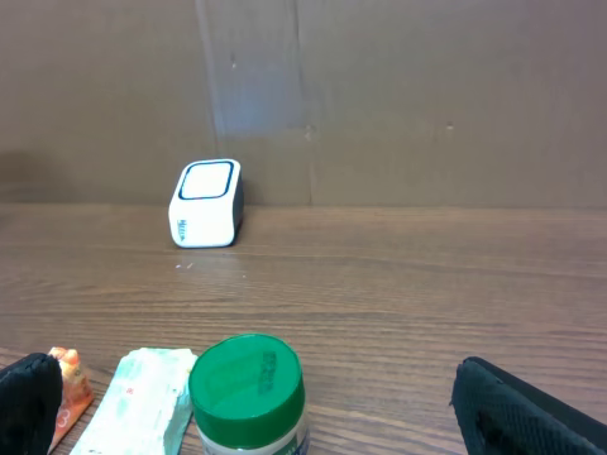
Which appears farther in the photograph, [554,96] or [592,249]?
[554,96]

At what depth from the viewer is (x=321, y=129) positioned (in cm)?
60.2

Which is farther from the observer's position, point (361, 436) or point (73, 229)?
point (73, 229)

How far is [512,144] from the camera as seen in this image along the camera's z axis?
21.82 inches

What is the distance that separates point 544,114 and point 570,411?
547 mm

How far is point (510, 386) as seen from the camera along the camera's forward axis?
8.0 centimetres

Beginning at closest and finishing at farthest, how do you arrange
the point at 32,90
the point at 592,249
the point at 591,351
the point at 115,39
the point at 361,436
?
1. the point at 361,436
2. the point at 591,351
3. the point at 592,249
4. the point at 115,39
5. the point at 32,90

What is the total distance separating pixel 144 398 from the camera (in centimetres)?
29.1

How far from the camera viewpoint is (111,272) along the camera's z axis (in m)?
0.51

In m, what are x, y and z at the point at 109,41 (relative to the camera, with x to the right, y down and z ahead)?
(-0.309, -0.297, 0.618)

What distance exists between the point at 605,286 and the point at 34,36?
867 millimetres

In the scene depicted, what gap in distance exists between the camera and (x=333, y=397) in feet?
1.04

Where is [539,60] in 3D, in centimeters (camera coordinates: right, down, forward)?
(27.3, -19.6, 50.5)

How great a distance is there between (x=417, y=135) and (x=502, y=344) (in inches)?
12.20

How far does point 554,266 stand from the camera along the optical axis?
45.9 cm

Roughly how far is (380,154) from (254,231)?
21.0cm

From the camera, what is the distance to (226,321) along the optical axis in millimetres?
407
